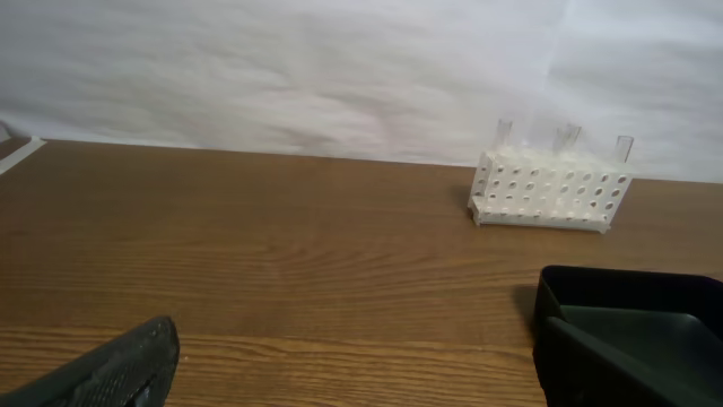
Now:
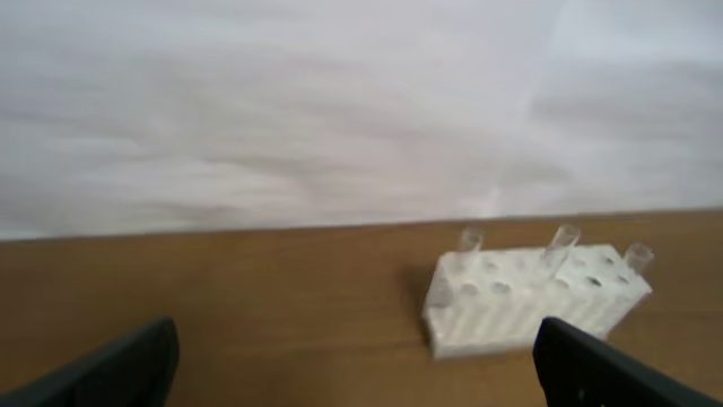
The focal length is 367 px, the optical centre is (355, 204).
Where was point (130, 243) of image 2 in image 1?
[256, 157]
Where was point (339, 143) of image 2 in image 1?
[412, 90]
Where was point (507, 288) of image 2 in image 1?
[531, 161]
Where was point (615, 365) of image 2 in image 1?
on the gripper
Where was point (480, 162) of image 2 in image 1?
[515, 115]
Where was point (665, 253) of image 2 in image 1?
[672, 198]
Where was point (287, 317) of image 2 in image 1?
[369, 195]
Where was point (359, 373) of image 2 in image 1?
[422, 222]
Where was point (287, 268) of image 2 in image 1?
[368, 176]
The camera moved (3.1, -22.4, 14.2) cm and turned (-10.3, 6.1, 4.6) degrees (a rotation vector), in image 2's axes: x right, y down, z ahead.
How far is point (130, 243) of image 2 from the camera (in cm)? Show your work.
Match in image 1: (256, 157)
Lens distortion: small
With the camera's turn undone = (256, 157) rotated by (10.3, -6.1, -4.6) degrees = (201, 95)
Disparity in y = 95 - 243 = -148 px
Pixels from centre = 95 - 204 = -109 px
Depth = (focal length * move down - pixels from centre * move ahead) / disparity = (367 * (-22.4) - (-109) * 14.2) / (-148) = (-8220.8 - (-1547.8)) / (-148) = -6673 / (-148) = 45.1 cm
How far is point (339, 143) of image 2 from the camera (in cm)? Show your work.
Match in image 1: (412, 90)
Lens distortion: small
With the camera's turn undone = (412, 90) rotated by (10.3, -6.1, -4.6) degrees = (363, 11)
Disparity in y = 11 - 143 = -132 px
Pixels from centre = 11 - 204 = -193 px
Depth = (focal length * move down - pixels from centre * move ahead) / disparity = (367 * (-22.4) - (-193) * 14.2) / (-132) = (-8220.8 - (-2740.6)) / (-132) = -5480.2 / (-132) = 41.5 cm
